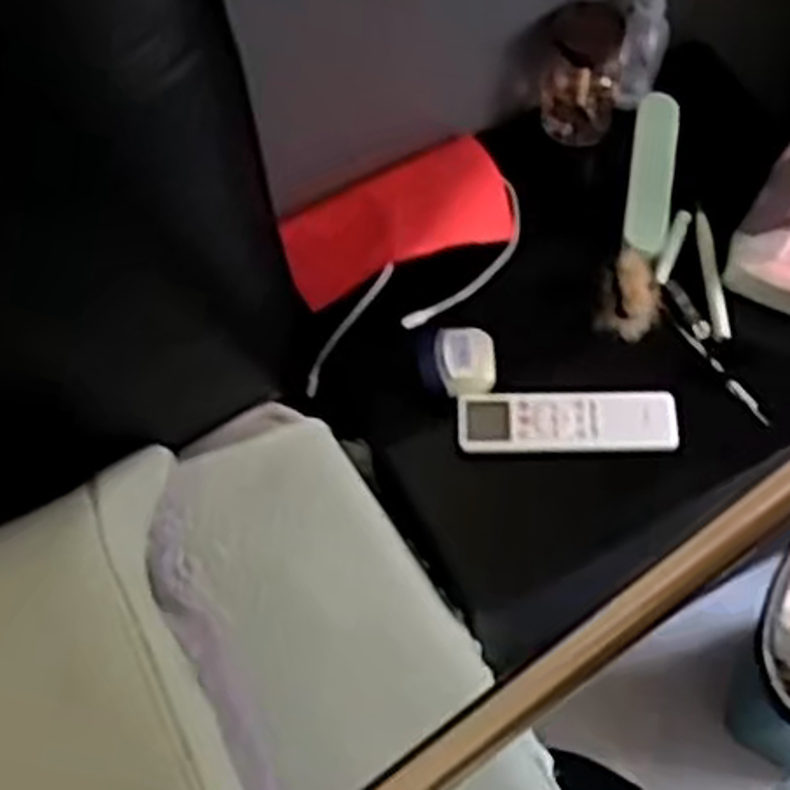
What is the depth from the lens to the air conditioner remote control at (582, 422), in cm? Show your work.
Edges: (457, 424), (678, 421)
Physical span across the view ≈ 17.8 cm
Span in pixels = √((678 - 457)² + (424 - 421)²) = 221 px
Focal length ≈ 1140 px
Depth = focal length · physical span / span in pixels = 1140 · 17.8 / 221 = 91.8 cm
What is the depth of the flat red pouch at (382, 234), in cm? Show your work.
Edges: (288, 266), (509, 184)
Physical span across the view ≈ 20.0 cm
Span in pixels = √((509 - 288)² + (266 - 184)²) = 236 px
Depth = focal length · physical span / span in pixels = 1140 · 20.0 / 236 = 96.6 cm
